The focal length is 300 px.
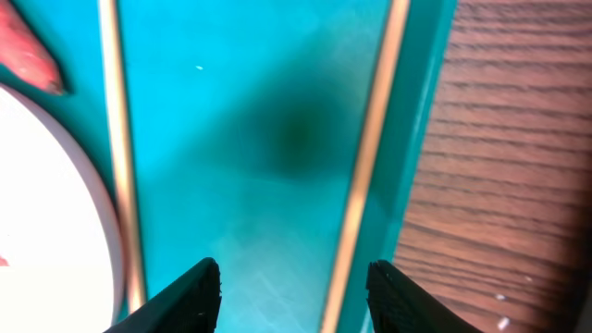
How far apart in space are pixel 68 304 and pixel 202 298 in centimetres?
11.8

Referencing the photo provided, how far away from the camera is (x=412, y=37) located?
114mm

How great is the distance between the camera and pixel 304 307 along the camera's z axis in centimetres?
14.4

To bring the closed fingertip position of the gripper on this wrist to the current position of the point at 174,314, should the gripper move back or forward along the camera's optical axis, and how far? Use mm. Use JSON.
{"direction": "back", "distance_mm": 32}

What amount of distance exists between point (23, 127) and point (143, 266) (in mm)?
85

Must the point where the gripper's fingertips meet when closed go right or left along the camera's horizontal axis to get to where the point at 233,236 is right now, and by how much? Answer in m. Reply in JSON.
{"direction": "left", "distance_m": 0.028}

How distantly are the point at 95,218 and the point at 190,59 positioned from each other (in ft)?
0.256

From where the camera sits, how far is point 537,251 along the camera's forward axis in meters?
0.130

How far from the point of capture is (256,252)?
0.142m

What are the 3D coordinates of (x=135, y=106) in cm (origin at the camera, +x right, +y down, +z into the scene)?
(-7.2, -2.7, 13.7)

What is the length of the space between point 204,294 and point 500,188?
12.5 centimetres

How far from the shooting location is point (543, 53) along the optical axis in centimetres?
11.8

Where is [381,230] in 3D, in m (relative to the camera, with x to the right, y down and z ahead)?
(0.036, 0.027, 0.124)

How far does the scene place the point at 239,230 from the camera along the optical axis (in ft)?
0.462

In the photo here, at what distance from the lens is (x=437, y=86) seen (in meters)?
0.124

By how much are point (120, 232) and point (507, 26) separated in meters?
0.191

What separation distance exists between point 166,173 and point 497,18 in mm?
155

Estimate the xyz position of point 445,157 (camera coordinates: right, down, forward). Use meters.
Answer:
(0.065, -0.003, 0.128)

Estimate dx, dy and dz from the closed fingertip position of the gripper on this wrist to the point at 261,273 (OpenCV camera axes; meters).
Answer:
(-0.015, 0.017, 0.048)

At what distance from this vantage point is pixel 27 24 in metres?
0.136

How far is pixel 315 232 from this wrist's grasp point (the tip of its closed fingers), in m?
0.043

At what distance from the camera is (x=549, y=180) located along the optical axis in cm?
12.5
